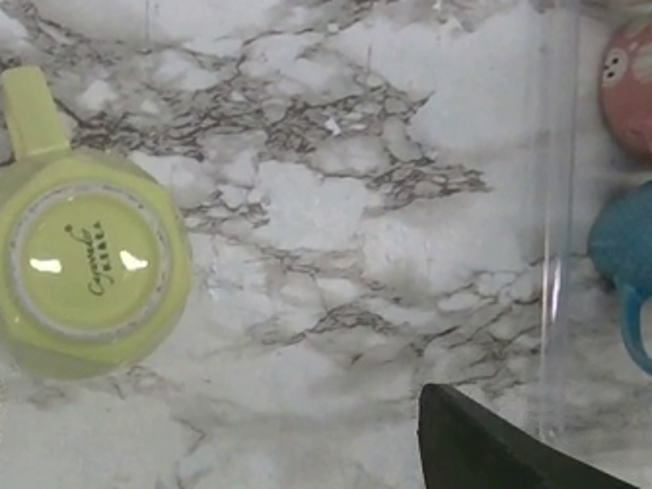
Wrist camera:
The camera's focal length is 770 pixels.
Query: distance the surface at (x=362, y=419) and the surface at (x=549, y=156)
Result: Roughly 0.173 m in a straight line.
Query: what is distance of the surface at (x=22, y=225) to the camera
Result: I'd estimate 0.212 m.
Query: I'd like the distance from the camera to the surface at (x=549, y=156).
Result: I'd say 0.424 m.
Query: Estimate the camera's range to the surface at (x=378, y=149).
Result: 0.385 m, roughly.
